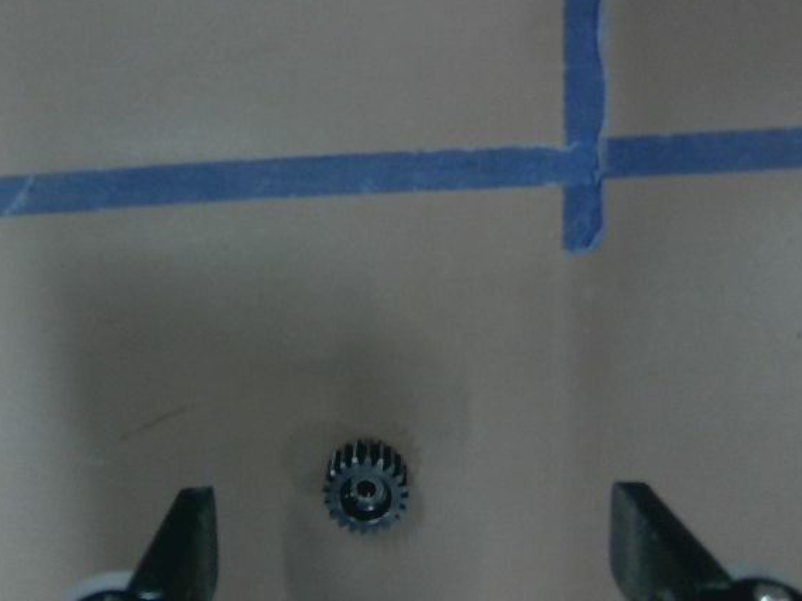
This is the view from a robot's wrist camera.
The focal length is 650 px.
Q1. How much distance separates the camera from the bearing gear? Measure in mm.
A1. 158 mm.

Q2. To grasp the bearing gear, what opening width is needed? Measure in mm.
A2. 20 mm.

